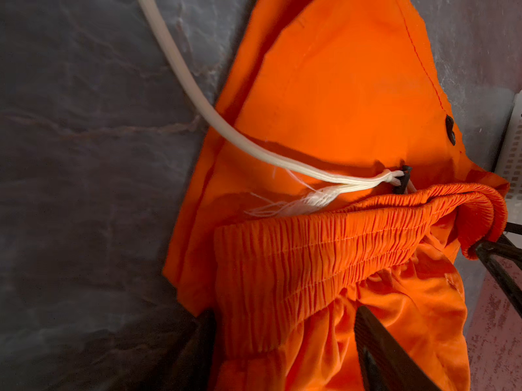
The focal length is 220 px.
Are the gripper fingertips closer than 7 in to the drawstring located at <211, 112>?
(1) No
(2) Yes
2

